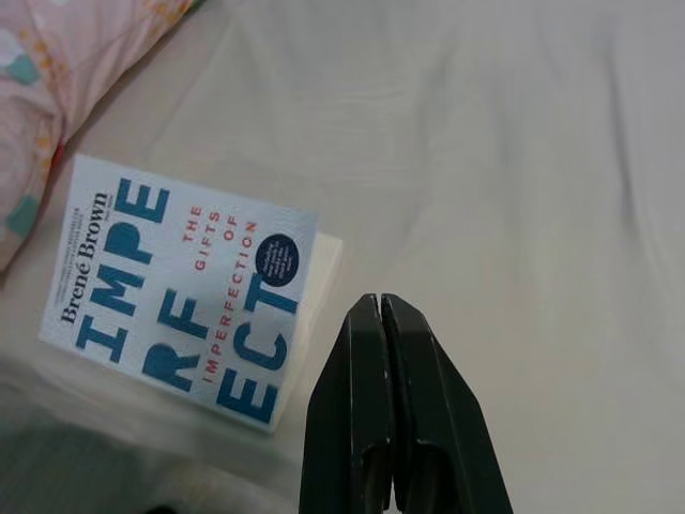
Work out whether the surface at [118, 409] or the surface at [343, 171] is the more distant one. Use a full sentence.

In this photo, of the surface at [118, 409] and the surface at [343, 171], the more distant one is the surface at [343, 171].

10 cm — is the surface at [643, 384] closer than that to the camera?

no

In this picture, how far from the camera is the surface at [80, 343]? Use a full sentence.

Relative to the camera, the surface at [80, 343] sits at a depth of 31.8 cm.

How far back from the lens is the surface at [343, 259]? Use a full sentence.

The z-distance from the camera to the surface at [343, 259] is 33.6 cm.

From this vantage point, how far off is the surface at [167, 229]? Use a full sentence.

The surface at [167, 229] sits 31.2 cm from the camera.

